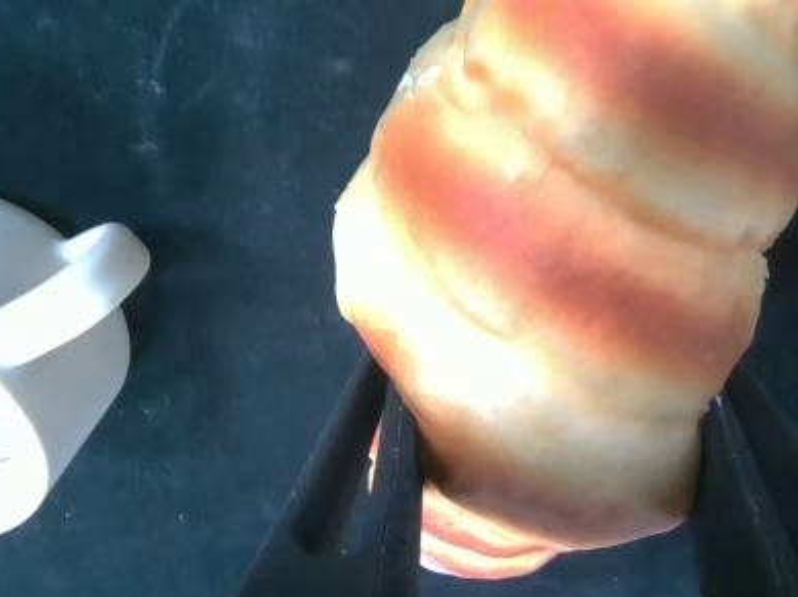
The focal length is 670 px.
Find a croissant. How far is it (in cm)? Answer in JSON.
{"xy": [569, 202], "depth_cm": 8.8}
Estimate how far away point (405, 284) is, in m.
0.100
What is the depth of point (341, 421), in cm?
10.9
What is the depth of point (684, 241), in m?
0.091
